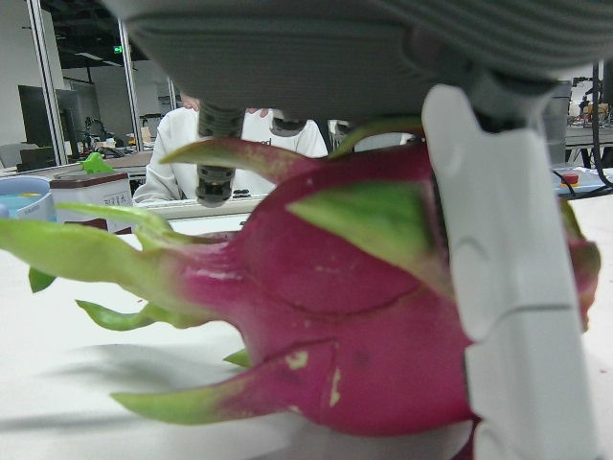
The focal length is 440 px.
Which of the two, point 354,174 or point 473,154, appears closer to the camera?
point 473,154

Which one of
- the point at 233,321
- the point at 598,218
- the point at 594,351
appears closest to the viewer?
the point at 233,321

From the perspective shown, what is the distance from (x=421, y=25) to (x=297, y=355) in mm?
81

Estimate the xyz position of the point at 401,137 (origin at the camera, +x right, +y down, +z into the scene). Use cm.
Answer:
(2.3, -2.2, 10.8)

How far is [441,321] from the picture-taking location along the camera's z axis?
0.107 meters

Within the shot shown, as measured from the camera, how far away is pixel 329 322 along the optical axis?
110 mm

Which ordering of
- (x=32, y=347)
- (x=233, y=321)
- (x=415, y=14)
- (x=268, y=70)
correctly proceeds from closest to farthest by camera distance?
(x=415, y=14) → (x=268, y=70) → (x=233, y=321) → (x=32, y=347)

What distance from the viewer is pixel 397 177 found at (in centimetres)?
9.9

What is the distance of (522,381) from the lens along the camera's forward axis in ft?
0.211

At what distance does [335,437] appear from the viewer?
0.517ft

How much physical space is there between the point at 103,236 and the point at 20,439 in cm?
10.2

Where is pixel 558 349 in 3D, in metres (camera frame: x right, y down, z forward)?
(0.036, 0.017, 0.063)

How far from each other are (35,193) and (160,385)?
1.850ft

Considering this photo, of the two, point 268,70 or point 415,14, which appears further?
point 268,70

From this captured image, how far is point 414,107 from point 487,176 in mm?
37

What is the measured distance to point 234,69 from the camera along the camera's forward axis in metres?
0.091

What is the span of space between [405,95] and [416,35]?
0.059 feet

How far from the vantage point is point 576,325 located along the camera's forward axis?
0.211ft

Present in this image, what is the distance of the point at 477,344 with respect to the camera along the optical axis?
0.072m

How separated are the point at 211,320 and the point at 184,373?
0.093 meters

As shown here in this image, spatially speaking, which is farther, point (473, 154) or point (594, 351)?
point (594, 351)

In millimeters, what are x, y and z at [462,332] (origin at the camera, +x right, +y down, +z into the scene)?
(37, 25, 107)

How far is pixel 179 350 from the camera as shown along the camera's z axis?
22.7 cm
